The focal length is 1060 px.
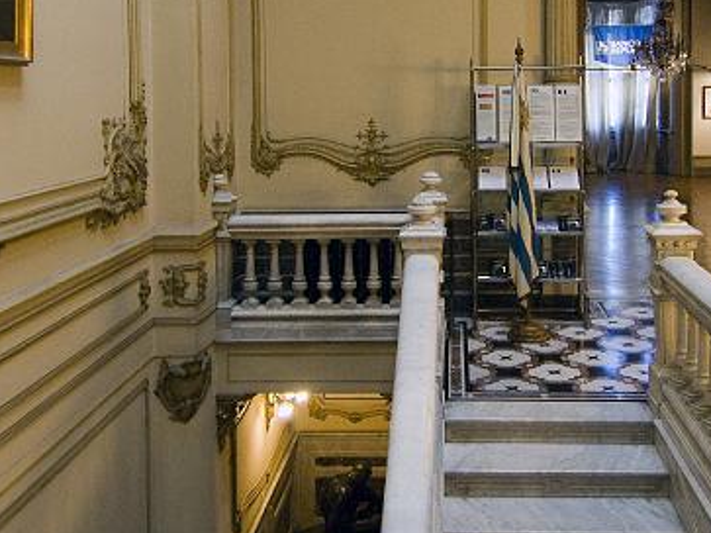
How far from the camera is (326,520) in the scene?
926 centimetres

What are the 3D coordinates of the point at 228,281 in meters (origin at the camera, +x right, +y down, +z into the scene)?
(-0.80, 0.09, 6.69)

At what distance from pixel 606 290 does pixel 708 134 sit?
10.9 m

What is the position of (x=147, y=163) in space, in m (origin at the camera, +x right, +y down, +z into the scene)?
(-1.16, -0.58, 5.97)

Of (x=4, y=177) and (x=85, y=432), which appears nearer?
(x=4, y=177)

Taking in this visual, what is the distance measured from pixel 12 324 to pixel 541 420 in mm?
2472

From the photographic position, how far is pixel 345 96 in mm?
7619

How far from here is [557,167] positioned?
7.35m

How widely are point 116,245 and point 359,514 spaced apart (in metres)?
4.41

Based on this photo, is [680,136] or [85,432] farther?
[680,136]

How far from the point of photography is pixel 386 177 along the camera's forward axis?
25.1 feet

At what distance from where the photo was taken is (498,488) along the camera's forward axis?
476 cm

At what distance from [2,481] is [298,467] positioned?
229 inches

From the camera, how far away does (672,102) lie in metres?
18.4

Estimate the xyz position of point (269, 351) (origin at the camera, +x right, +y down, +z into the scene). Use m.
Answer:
(-0.53, 0.52, 6.60)

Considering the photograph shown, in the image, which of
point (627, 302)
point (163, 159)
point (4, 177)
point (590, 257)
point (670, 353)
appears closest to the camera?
point (4, 177)

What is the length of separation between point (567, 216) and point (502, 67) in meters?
1.13

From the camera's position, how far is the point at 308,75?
7621 millimetres

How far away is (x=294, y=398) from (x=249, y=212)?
238cm

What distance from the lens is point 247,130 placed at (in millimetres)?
7634

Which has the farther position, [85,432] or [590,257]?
[590,257]

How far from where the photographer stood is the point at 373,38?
757 centimetres

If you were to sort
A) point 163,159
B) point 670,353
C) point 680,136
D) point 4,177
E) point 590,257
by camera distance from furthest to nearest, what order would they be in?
1. point 680,136
2. point 590,257
3. point 163,159
4. point 670,353
5. point 4,177
